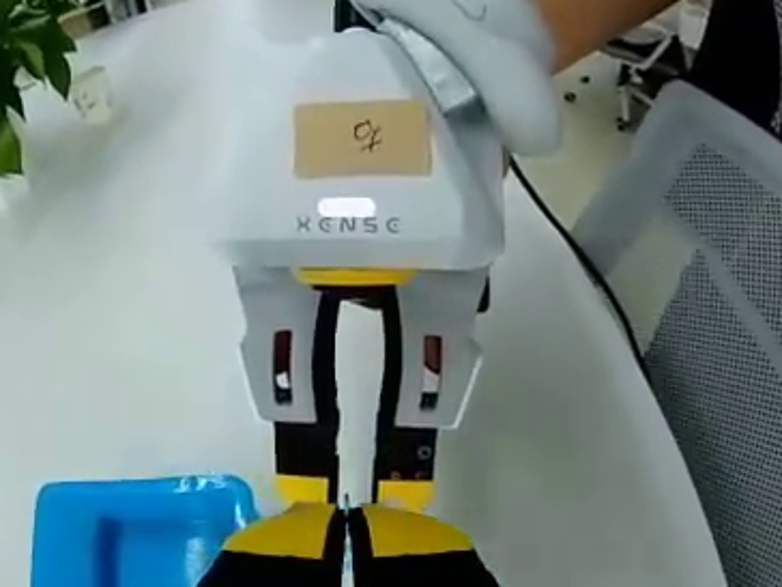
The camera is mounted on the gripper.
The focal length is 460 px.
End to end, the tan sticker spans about 2.5 cm.
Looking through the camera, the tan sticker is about 7.9 cm away.
